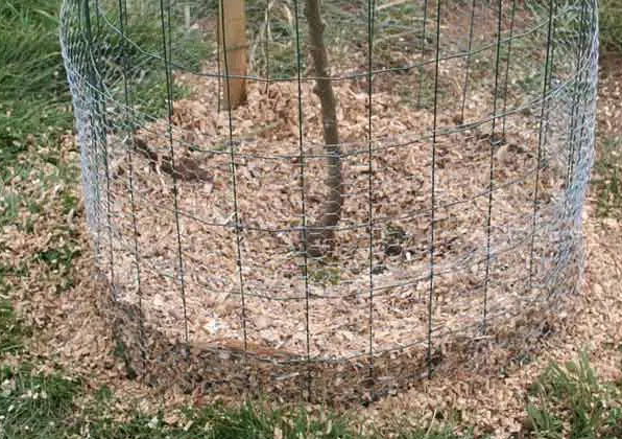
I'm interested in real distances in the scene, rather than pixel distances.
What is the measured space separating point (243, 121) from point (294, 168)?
1.19 feet

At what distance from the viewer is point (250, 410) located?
3248 mm

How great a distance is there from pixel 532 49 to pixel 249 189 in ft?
5.05

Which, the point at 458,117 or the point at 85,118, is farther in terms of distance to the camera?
the point at 458,117

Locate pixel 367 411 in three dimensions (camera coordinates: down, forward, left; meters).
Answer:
(0.54, 3.36, -0.16)

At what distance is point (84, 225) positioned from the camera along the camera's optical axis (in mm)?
4105

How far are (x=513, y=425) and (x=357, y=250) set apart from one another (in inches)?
29.1

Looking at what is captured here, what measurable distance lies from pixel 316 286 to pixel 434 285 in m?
0.35

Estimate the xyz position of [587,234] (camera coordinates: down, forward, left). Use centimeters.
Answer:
(5, 404, -94)

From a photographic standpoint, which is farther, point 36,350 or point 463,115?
point 463,115

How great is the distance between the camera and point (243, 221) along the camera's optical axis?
380 cm

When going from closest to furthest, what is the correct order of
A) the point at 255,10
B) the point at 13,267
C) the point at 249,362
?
1. the point at 249,362
2. the point at 13,267
3. the point at 255,10

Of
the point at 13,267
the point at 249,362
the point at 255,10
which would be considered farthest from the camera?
the point at 255,10

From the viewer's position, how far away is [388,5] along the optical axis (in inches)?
186

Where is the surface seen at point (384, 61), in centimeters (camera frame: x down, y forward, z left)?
(-65, 484, -30)

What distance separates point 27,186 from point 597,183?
6.90ft

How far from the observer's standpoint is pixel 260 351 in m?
3.29

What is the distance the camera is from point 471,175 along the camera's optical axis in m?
3.99

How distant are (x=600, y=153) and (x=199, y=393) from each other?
1.99m

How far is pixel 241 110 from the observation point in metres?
4.38

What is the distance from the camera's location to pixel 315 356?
3287 millimetres

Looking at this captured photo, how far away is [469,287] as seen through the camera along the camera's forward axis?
3.51 meters
